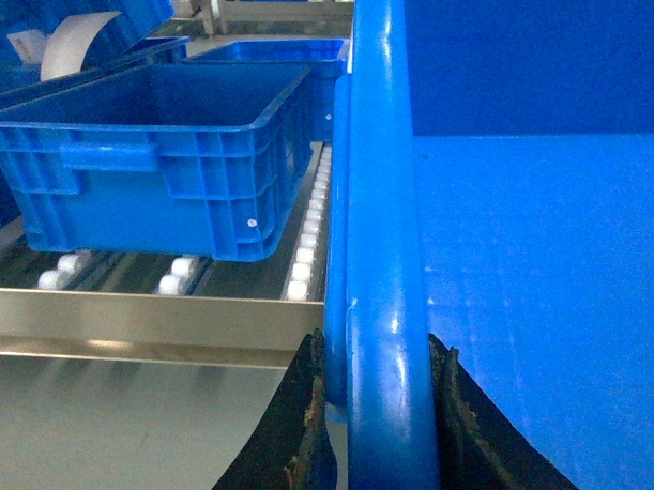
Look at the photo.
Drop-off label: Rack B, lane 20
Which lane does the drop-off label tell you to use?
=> Lane 20
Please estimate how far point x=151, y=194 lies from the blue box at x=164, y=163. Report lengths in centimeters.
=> 5cm
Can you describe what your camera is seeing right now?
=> A long, smooth blue object runs from the top of the view down to the dark gripper fingers at the bottom, with a broad blue surface filling the right side. On the left, an open plastic bin sits on strips of pale rollers in a metal-edged rack, with more containers behind it.
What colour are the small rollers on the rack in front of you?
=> White or off-white
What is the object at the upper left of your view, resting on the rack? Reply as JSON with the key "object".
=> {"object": "open blue plastic bin"}
